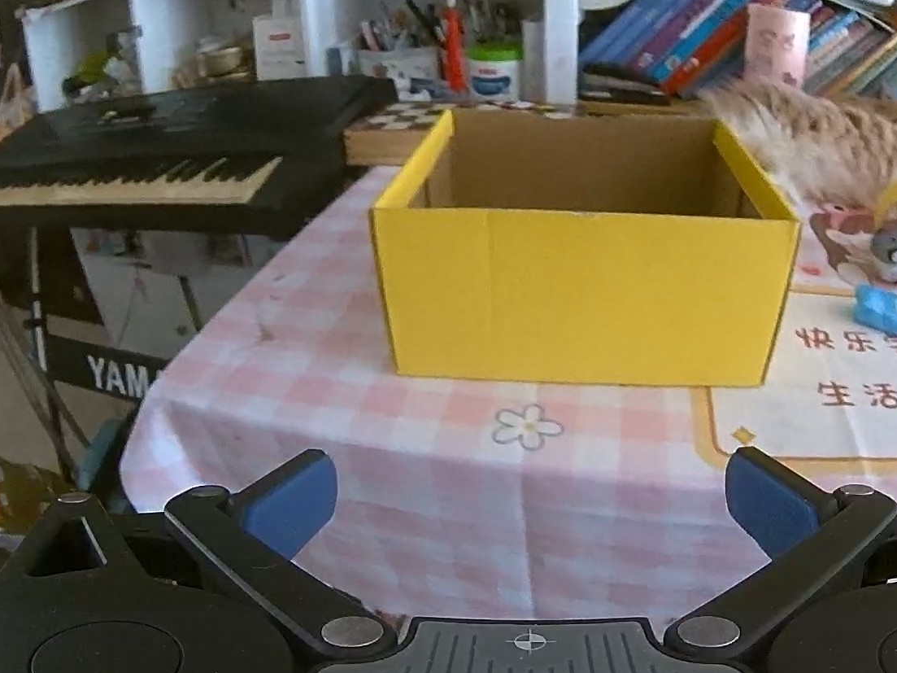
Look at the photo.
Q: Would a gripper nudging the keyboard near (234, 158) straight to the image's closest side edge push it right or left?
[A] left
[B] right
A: A
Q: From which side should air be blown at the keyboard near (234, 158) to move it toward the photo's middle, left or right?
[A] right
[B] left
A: B
